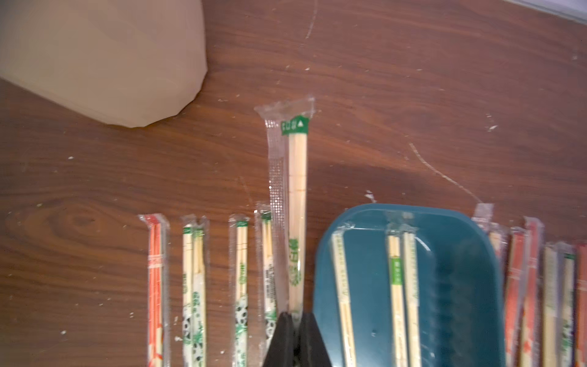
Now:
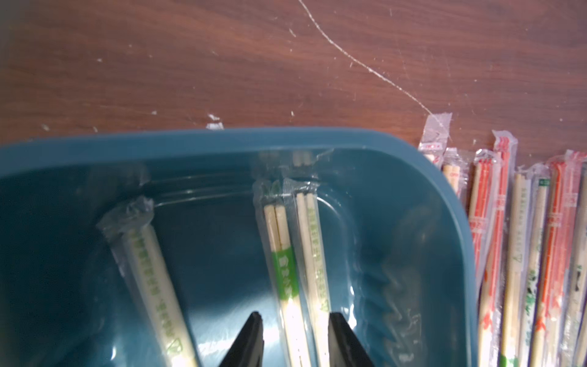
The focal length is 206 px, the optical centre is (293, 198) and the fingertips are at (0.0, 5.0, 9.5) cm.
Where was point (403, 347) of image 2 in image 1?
[461, 322]
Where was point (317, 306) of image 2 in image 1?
[411, 294]
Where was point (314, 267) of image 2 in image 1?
[411, 271]
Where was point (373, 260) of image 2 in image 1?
[444, 274]
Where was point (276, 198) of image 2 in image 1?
[395, 232]
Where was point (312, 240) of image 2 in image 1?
[411, 257]
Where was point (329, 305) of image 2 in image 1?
[418, 295]
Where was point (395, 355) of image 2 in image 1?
[457, 329]
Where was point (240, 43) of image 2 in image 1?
[383, 161]
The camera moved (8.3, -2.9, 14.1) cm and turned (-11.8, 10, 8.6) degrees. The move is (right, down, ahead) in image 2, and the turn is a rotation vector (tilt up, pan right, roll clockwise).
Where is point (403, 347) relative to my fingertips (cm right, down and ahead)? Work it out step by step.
In image 1: (461, 322)
Lens distortion: small
Corrected for the turn = (461, 322) rotated by (11.8, -10, -8.6) degrees = (409, 241)
Shift in y = 241 - 347 = -106 px
Pixels from centre = 241 - 198 = 43 px
Depth = (focal length * move down - pixels from centre * move ahead) / shift = (206 * (-2.9) - 43 * 14.1) / (-106) = (-597.4 - 606.3) / (-106) = -1203.7 / (-106) = 11.4 cm
Right of the camera: about 6.1 cm
Down from the camera: about 7.8 cm
Offset = (right, down, depth) - fingertips = (6.1, 7.8, 11.4) - (0.0, 5.0, 9.5) = (6.1, 2.8, 1.9) cm
Between the fingers? no
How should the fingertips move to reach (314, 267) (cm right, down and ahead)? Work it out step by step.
In image 1: (411, 271)
Lens distortion: small, but non-square pixels can throw off triangulation
Depth: about 11.8 cm
Right of the camera: about 1.2 cm
Down from the camera: about 3.7 cm
Offset = (right, down, depth) - fingertips = (1.2, 3.7, 11.8) - (0.0, 5.0, 9.5) = (1.2, -1.3, 2.3) cm
Between the fingers? no
